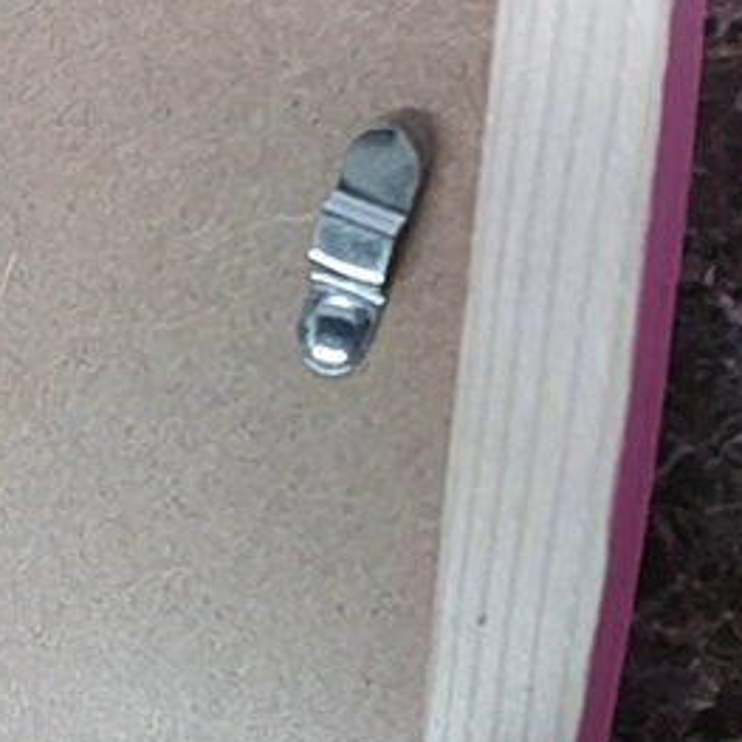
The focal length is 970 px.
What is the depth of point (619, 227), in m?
0.082
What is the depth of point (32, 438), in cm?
10.8
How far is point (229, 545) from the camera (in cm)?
10.2
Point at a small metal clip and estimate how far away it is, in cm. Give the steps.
Position in the image: (365, 221)
Endpoints: (317, 374), (396, 115)
Size in the image = sqrt((396 - 317)**2 + (374 - 115)**2) = 271 px
Physical size ~ 2.7 cm
Distance = focal length * physical size / size in the image = 970 * 2.7 / 271 = 9.7 cm
